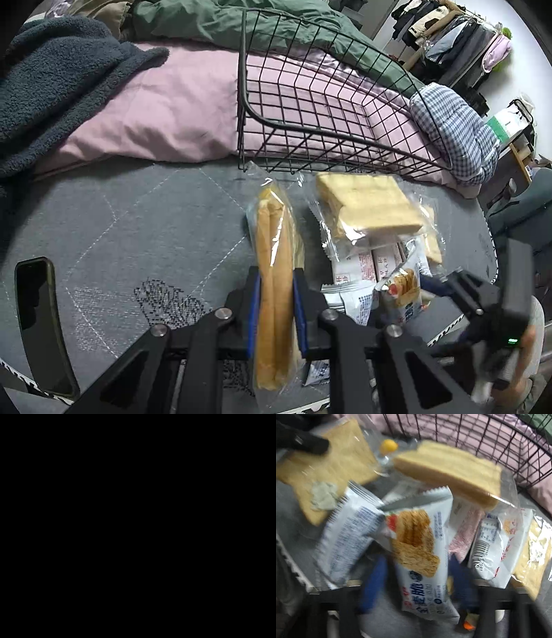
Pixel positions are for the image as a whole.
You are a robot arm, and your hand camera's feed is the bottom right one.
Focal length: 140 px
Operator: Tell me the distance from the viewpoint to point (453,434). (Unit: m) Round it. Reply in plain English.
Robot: Point (453,434) is at a depth of 0.23 metres.
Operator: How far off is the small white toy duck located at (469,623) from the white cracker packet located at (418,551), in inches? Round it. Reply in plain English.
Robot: From the white cracker packet located at (418,551) to the small white toy duck located at (469,623) it is 4 inches.
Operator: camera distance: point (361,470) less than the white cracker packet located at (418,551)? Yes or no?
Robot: No.
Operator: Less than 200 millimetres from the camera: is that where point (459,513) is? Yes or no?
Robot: Yes.
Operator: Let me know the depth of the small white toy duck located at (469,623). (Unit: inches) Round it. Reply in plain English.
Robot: The small white toy duck located at (469,623) sits 4 inches from the camera.
